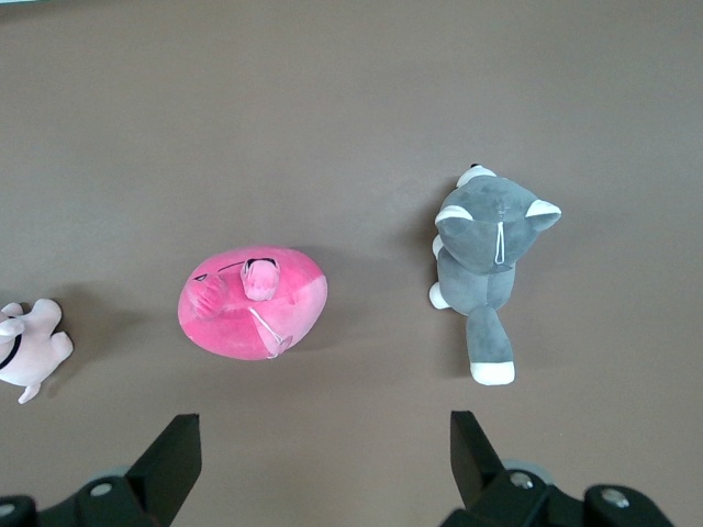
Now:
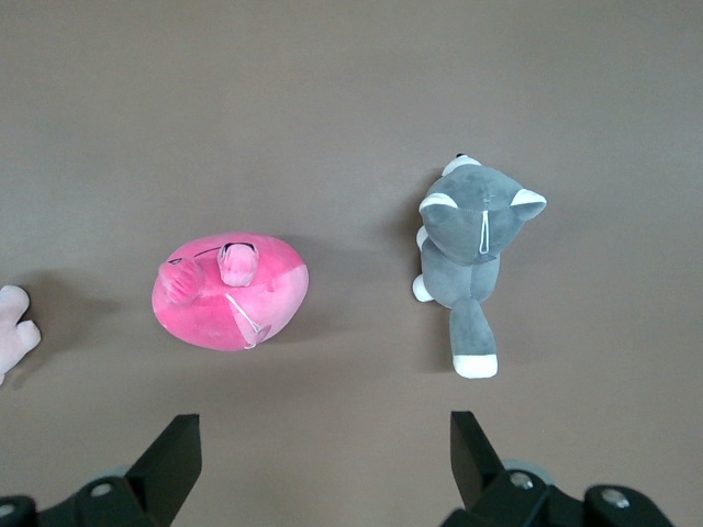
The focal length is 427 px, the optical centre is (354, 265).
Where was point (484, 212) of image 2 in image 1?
[500, 224]
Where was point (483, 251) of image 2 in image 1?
[499, 262]
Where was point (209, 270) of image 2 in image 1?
[232, 285]
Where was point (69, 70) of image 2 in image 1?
[95, 92]
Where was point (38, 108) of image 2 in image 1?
[67, 129]
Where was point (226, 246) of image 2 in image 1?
[249, 262]
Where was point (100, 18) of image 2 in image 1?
[123, 40]
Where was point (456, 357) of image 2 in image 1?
[473, 364]
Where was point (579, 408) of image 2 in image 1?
[597, 413]
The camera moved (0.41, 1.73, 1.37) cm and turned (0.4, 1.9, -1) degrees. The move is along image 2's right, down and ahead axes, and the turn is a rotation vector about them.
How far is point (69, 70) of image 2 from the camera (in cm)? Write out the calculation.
Match in image 1: (95, 92)
Lens distortion: small
Without the rotation = (95, 92) rotated by (-0.4, -1.9, 1) degrees = (79, 87)
Shift in y = 87 - 70 = 17 px
Pixels from centre = 87 - 265 = -178 px
Depth = (focal length * move down - pixels from centre * move ahead) / shift = (427 * 1.73 - (-178) * 1.37) / 17 = (738.71 - (-243.86)) / 17 = 982.57 / 17 = 57.8 cm
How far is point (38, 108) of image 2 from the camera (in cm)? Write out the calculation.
Match in image 1: (67, 129)
Lens distortion: small
Without the rotation = (67, 129) rotated by (-0.4, -1.9, 1) degrees = (49, 124)
Shift in y = 124 - 108 = 16 px
Pixels from centre = 124 - 265 = -141 px
Depth = (focal length * move down - pixels from centre * move ahead) / shift = (427 * 1.73 - (-141) * 1.37) / 16 = (738.71 - (-193.17)) / 16 = 931.88 / 16 = 58.2 cm
